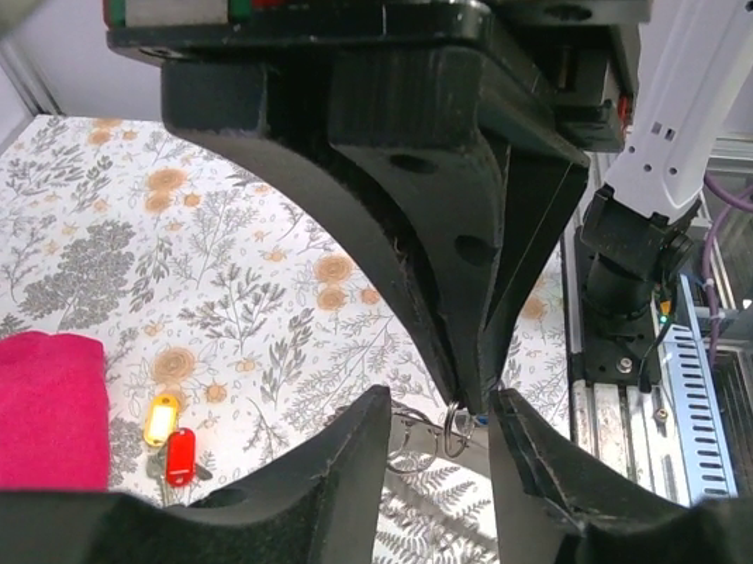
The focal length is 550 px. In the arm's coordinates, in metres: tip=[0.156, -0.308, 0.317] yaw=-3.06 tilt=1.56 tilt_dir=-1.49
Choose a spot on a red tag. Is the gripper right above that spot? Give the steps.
Red tag: at (182, 442)
Going straight down, the gripper lands at: (435, 399)
Offset right in the picture ≈ -0.213 m
Offset up in the picture ≈ 0.134 m (measured in the arm's xy plane; from this camera angle, the point appears below the landing spot)
Picture right, in the arm's axes = (cos(yaw), sin(yaw)) = (cos(-3.06), sin(-3.06)) = (-0.997, -0.082)
Picture up, in the arm's axes = (-sin(yaw), cos(yaw)) = (0.082, -0.997)
Move = offset right × picture right + offset up × picture up = -0.213 × (-0.997, -0.082) + 0.134 × (0.082, -0.997) = (0.223, -0.116) m
Target = tip + move = (0.156, -0.308) + (0.223, -0.116) = (0.379, -0.424) m
Length of the move = √(0.223² + (-0.116)²) = 0.251 m
Lined up (within 0.02 m)? 0.251 ≥ 0.02, so no
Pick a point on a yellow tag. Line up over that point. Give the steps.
Yellow tag: at (162, 411)
Going straight down, the gripper lands at: (435, 399)
Offset right in the picture ≈ -0.240 m
Offset up in the picture ≈ 0.164 m (measured in the arm's xy plane; from this camera angle, the point appears below the landing spot)
Picture right, in the arm's axes = (cos(yaw), sin(yaw)) = (cos(-3.06), sin(-3.06)) = (-0.997, -0.082)
Picture up, in the arm's axes = (-sin(yaw), cos(yaw)) = (0.082, -0.997)
Move = offset right × picture right + offset up × picture up = -0.240 × (-0.997, -0.082) + 0.164 × (0.082, -0.997) = (0.253, -0.144) m
Target = tip + move = (0.156, -0.308) + (0.253, -0.144) = (0.409, -0.452) m
Length of the move = √(0.253² + (-0.144)²) = 0.291 m
Lined up before moving (within 0.02 m)? 0.291 ≥ 0.02, so no
